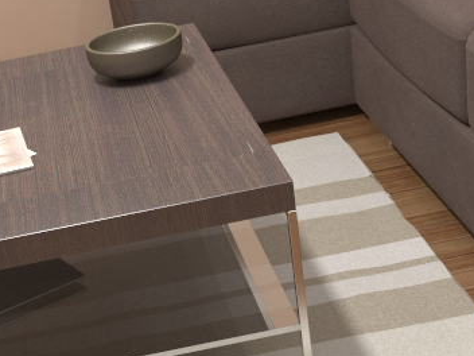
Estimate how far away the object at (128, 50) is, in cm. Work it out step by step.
Opposite edges: (87, 60), (182, 41)
Physical size ≈ 21.9 cm
Size in the image = √((182 − 87)² + (60 − 41)²) = 97 px
Focal length ≈ 1190 px
Distance from the camera = focal length × physical size ÷ size in the image = 1190 × 21.9 ÷ 97 = 268.7 cm
